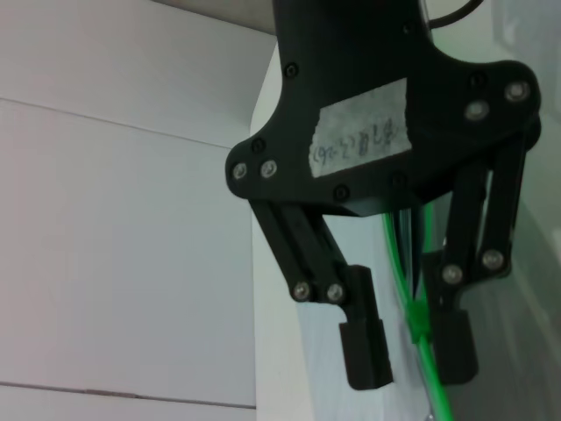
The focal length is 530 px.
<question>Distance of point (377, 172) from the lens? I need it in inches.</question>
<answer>5.5 in</answer>
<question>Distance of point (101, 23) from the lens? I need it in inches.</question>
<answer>33.9 in</answer>
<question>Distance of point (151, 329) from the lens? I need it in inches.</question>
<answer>21.9 in</answer>
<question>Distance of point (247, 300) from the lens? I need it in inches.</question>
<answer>24.0 in</answer>
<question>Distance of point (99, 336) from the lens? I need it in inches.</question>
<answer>21.2 in</answer>
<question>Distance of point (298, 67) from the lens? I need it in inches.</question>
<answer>6.0 in</answer>
